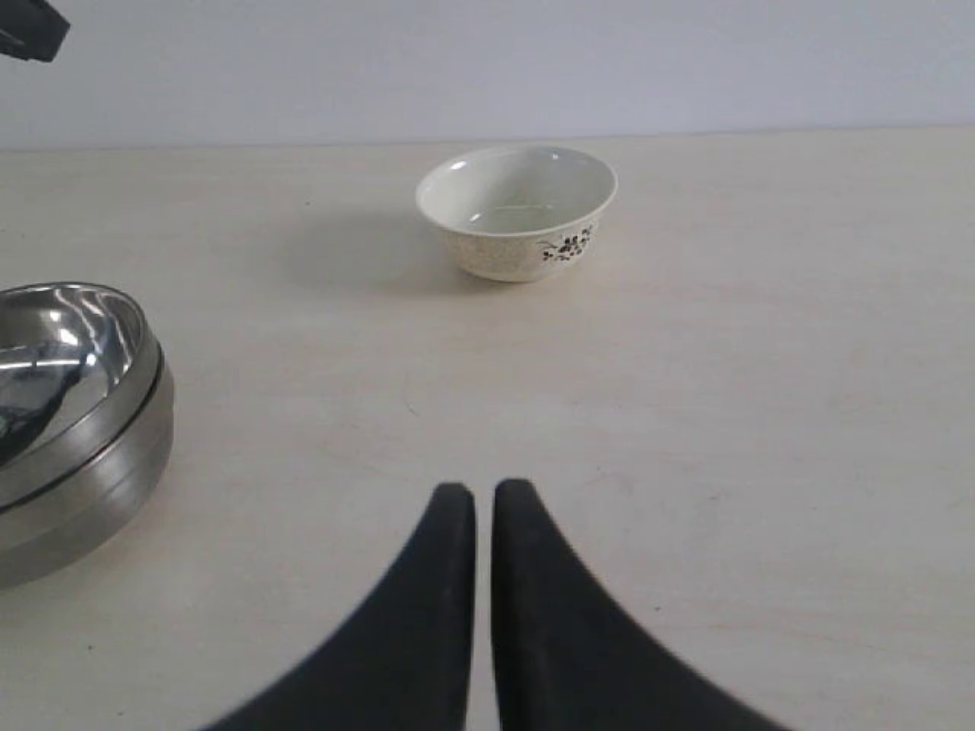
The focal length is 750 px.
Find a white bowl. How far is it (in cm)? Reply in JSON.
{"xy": [515, 212], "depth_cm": 52.4}
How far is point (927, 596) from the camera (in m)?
0.285
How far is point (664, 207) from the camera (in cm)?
54.8
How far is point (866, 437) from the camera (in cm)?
35.2
